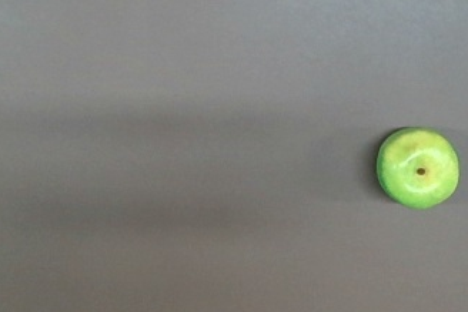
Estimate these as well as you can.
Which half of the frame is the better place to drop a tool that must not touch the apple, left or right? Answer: left
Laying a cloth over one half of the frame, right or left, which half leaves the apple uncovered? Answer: left
